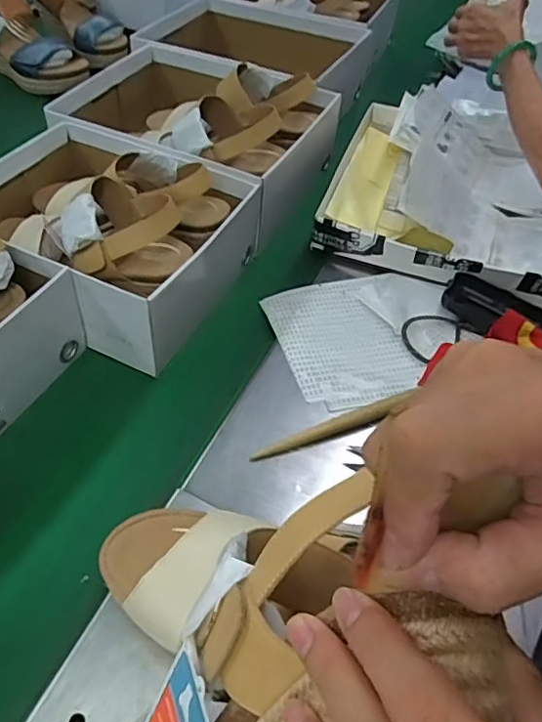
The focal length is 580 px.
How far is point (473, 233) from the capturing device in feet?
2.360

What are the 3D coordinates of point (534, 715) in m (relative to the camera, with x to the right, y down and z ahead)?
(0.084, 0.113, 0.189)

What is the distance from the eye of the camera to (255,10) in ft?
3.176

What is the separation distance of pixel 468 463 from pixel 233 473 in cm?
36.3

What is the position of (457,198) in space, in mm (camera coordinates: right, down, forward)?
(232, -202, 735)

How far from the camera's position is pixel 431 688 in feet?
0.515

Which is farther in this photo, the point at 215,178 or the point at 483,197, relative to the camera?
the point at 483,197

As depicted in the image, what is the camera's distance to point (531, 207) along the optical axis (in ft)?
2.465

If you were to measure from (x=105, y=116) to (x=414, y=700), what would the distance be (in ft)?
2.639

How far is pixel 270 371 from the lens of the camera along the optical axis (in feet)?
1.898

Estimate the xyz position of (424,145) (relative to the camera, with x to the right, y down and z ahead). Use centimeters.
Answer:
(19.1, -27.0, 73.6)

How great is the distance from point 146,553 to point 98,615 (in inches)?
2.53

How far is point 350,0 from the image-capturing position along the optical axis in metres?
1.049

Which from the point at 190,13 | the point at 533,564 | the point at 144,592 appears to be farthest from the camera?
the point at 190,13

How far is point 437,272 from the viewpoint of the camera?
0.657m

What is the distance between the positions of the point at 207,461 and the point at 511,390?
1.201 feet

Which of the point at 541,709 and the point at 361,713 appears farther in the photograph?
the point at 541,709

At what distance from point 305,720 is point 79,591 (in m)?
0.279

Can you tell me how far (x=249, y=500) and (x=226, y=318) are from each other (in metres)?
0.222

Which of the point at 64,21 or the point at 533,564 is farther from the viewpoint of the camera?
the point at 64,21

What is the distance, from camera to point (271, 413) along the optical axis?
1.776 feet

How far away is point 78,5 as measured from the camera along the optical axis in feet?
3.452

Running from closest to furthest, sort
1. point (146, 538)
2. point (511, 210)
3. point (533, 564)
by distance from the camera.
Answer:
1. point (533, 564)
2. point (146, 538)
3. point (511, 210)
